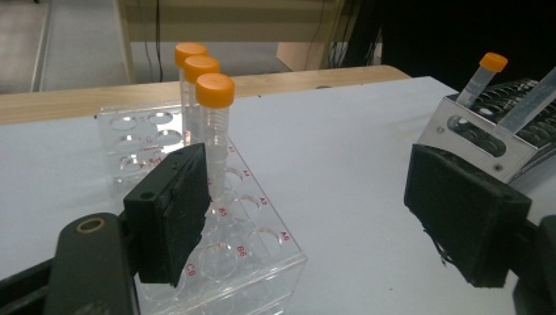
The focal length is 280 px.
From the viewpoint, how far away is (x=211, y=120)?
0.159 m

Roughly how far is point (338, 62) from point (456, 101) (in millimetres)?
1616

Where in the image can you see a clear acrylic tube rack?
(227, 236)

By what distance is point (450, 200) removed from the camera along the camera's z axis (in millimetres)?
83

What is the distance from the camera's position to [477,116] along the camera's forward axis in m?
0.298

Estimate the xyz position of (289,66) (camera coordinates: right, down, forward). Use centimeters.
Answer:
(10.0, -70.6, 221.5)

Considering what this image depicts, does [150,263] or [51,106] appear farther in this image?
[51,106]

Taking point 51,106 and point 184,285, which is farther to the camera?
point 51,106

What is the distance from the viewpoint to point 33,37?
189.1 cm

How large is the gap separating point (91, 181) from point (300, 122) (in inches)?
9.22

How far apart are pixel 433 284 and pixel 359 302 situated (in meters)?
0.067

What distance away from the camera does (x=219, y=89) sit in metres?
0.147

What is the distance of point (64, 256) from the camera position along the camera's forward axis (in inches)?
2.18

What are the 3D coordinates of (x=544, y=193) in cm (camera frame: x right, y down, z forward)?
(32.2, 4.4, 33.8)

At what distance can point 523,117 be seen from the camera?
258 mm

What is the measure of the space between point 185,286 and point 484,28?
48.68 inches

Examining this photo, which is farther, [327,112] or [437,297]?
[327,112]

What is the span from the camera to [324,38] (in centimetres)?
171.2
